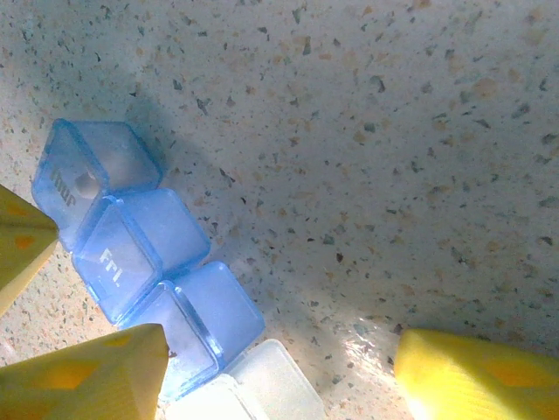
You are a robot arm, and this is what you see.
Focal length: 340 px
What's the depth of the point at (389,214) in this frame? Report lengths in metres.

~0.087m

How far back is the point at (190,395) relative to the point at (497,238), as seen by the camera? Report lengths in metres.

~0.021m

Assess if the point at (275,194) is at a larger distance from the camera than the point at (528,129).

yes

